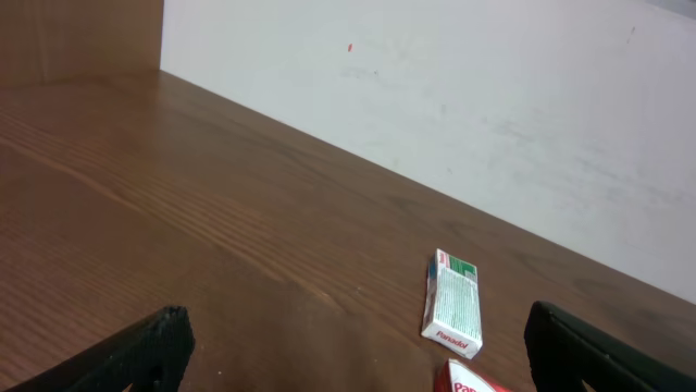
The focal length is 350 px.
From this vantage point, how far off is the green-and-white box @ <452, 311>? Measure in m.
0.327 metres.
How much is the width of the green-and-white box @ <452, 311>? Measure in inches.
2.0 inches.
